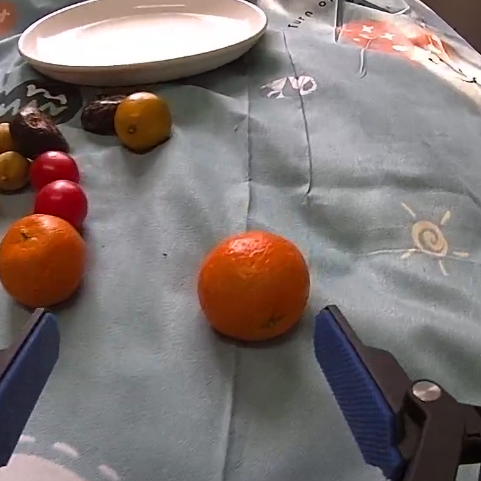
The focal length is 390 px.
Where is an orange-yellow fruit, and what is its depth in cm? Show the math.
Position in the image: (254, 280)
Endpoints: (198, 297), (309, 275)
Size in the image = sqrt((309 - 198)^2 + (297 - 275)^2) = 113 px
True size ≈ 4.4 cm
Depth = focal length * true size / size in the image = 390 * 4.4 / 113 = 15.2 cm
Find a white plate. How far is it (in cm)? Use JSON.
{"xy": [137, 38], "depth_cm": 39.7}
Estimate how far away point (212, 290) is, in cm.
14.7
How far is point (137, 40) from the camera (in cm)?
39.1
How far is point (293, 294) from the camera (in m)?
0.14
